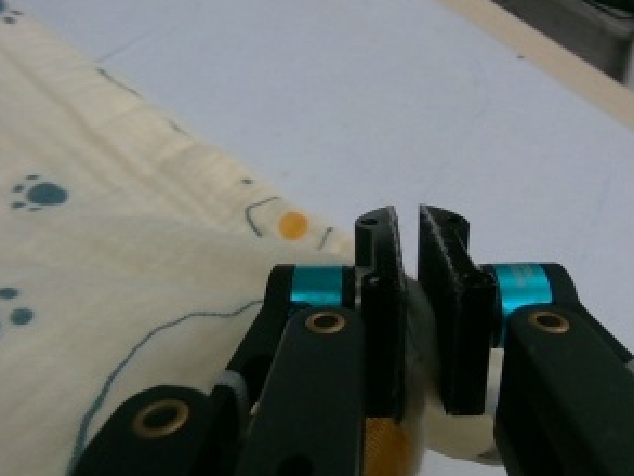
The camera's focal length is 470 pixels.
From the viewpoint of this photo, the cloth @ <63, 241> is 15.2 cm away.
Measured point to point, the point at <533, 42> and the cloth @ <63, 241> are 28.7 cm apart.
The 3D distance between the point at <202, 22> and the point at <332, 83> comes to 6.4 cm.
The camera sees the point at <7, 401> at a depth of 12.9 cm.
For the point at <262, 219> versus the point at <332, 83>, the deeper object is the point at <332, 83>.
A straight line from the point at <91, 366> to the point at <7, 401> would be 2.0 cm long.
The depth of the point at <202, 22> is 21.3 cm.
